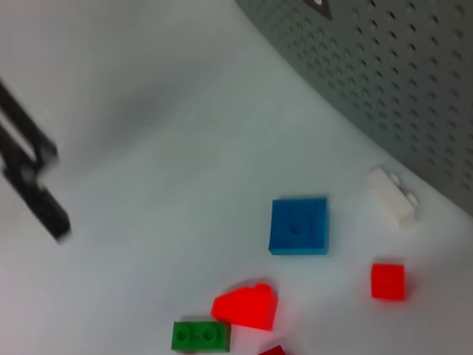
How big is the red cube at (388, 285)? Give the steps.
Physical span ≈ 1.8 cm
Edge pixels: (388, 264), (388, 299)
Span in pixels = 299 − 264 = 35 px
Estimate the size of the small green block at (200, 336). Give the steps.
Physical span ≈ 3.3 cm
Edge pixels: (172, 336), (230, 336)
Span in pixels = 230 − 172 = 58 px
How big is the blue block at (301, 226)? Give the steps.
Physical span ≈ 3.3 cm
Edge pixels: (271, 226), (328, 226)
Span in pixels = 328 − 271 = 57 px
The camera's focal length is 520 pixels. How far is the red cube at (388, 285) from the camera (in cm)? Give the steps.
Distance from the camera = focal length × physical span / span in pixels = 520 × 1.8 / 35 = 26.7 cm
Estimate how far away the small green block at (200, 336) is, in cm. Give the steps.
Distance from the camera = focal length × physical span / span in pixels = 520 × 3.3 / 58 = 29.6 cm
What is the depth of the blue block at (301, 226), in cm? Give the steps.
Distance from the camera = focal length × physical span / span in pixels = 520 × 3.3 / 57 = 30.1 cm
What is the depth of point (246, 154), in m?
0.339
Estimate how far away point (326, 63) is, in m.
0.275
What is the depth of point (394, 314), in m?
0.267
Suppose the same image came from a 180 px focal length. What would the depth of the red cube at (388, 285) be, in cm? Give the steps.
Distance from the camera = focal length × physical span / span in pixels = 180 × 1.8 / 35 = 9.3 cm
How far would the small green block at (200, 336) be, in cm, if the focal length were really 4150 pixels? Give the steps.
Distance from the camera = focal length × physical span / span in pixels = 4150 × 3.3 / 58 = 236.1 cm
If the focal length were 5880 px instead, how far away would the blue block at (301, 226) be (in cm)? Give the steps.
Distance from the camera = focal length × physical span / span in pixels = 5880 × 3.3 / 57 = 340.4 cm
